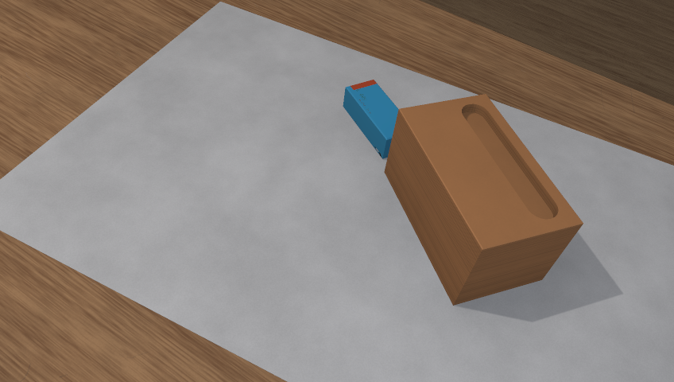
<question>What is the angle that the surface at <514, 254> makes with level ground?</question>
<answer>approximately 90°</answer>
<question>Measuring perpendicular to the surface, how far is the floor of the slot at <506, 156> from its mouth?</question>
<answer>approximately 7 mm</answer>
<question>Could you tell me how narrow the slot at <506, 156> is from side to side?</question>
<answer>approximately 18 mm</answer>
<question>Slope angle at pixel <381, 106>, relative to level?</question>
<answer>approximately 0°</answer>
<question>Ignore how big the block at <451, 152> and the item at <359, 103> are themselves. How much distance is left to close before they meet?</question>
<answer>approximately 11 mm</answer>
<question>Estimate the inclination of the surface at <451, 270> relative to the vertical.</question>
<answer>approximately 0°</answer>
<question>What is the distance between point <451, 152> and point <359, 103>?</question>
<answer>approximately 103 mm</answer>
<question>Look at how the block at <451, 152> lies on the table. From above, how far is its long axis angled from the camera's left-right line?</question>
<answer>approximately 71°</answer>
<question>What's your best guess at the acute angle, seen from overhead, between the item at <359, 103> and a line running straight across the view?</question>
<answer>approximately 62°</answer>
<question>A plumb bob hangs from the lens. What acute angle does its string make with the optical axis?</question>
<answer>approximately 40°</answer>
